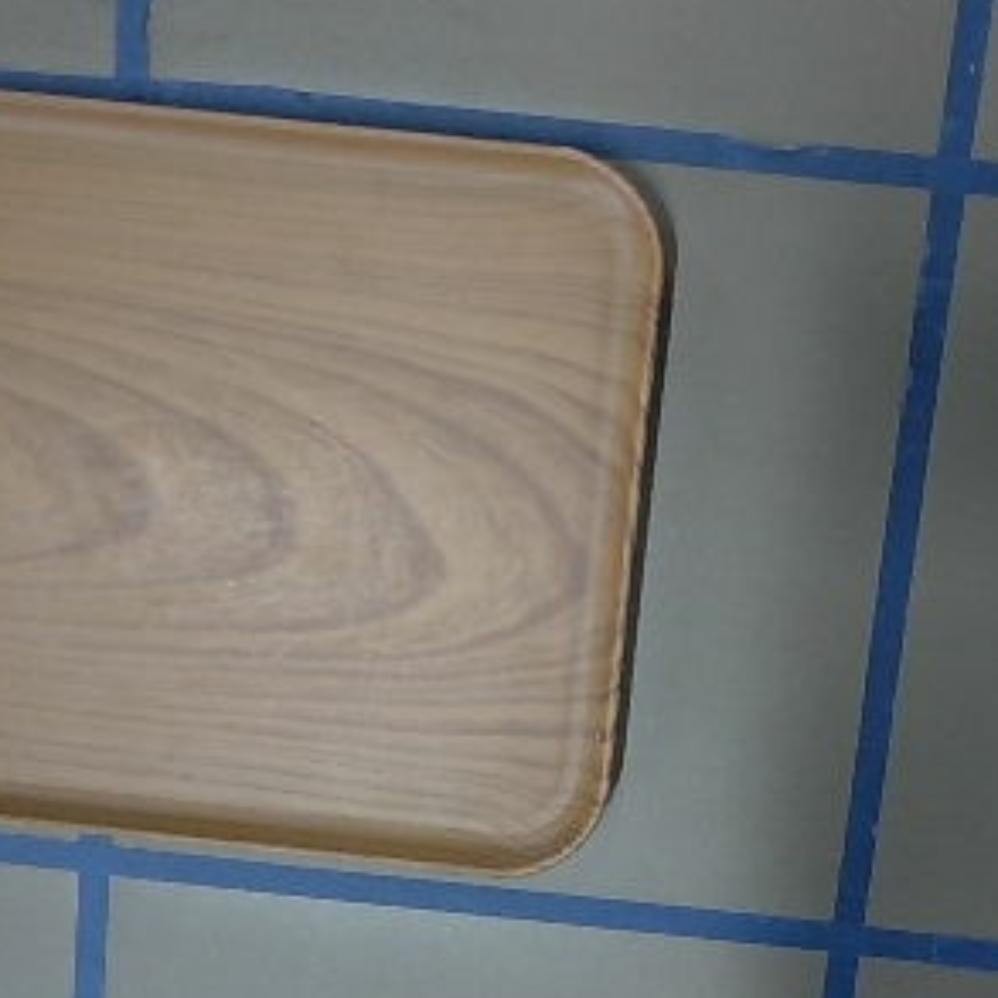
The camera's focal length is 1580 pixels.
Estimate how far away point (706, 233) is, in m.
0.468
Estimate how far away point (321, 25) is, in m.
0.461
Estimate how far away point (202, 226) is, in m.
0.471
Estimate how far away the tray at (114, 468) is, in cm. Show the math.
Real span: about 22.5 cm
Opposite edges: (83, 824), (158, 109)
Span in the image = sqrt((158 - 83)^2 + (824 - 109)^2) = 719 px
Distance = focal length * real span / span in the image = 1580 * 22.5 / 719 = 49.4 cm
